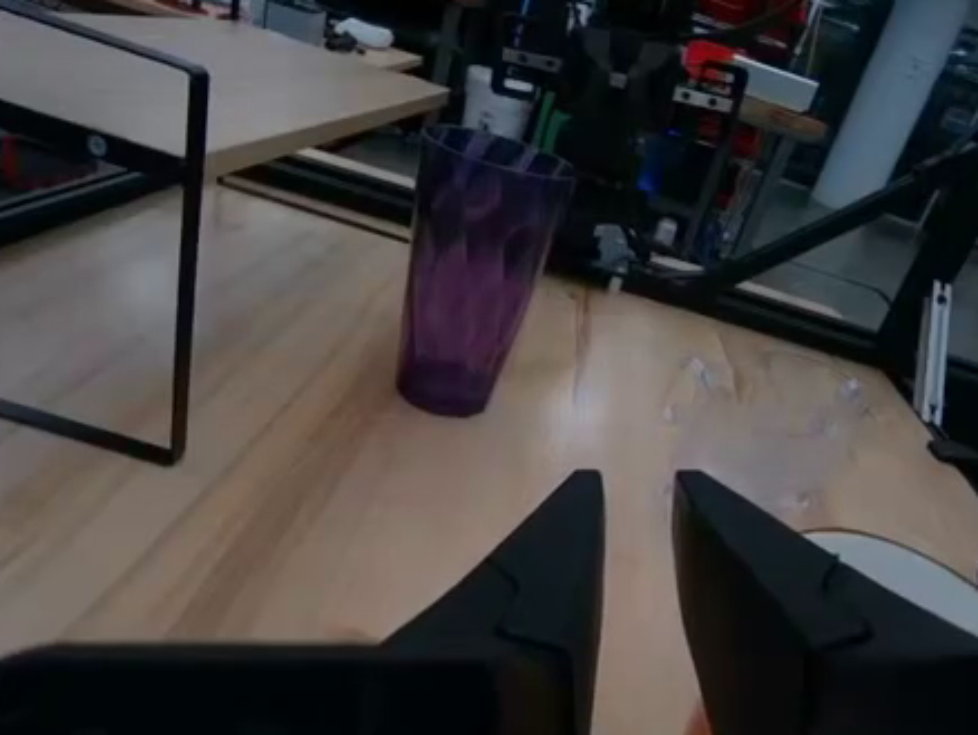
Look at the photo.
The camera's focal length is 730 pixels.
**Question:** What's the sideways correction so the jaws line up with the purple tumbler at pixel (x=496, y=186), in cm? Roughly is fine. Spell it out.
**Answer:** Five centimetres to the left.

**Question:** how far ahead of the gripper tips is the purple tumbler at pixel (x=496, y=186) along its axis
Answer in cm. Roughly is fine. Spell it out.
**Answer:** Twenty-nine centimetres.

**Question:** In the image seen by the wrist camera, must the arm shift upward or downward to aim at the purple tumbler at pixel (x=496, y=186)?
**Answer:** Up.

